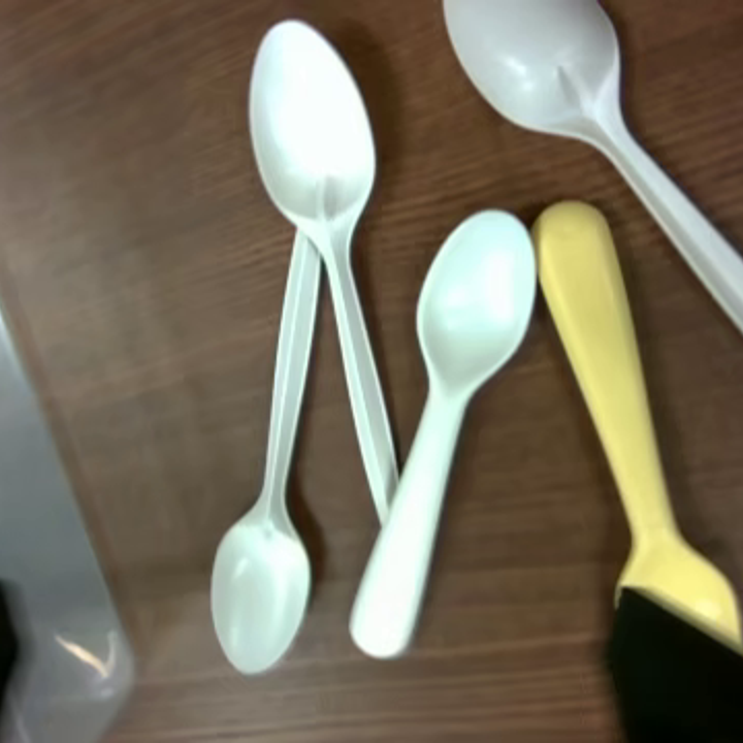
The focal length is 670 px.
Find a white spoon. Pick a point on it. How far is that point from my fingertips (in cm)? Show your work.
Where the fingertips would meet: at (308, 615), depth ≈ 9.5 cm
White spoon: at (477, 292), depth ≈ 20.6 cm
Ahead = object depth - fingertip depth = 20.6 - 9.5 = 11.1 cm
Right of the fingertips ≈ 5.2 cm
Down from the fingertips ≈ -5.9 cm
Straight-line distance = sqrt(ahead^2 + right^2 + down^2) = sqrt(11.1^2 + 5.2^2 + (-5.9)^2) = 13.6 cm
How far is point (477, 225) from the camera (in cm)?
20.2
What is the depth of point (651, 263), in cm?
19.4
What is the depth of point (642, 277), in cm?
19.5
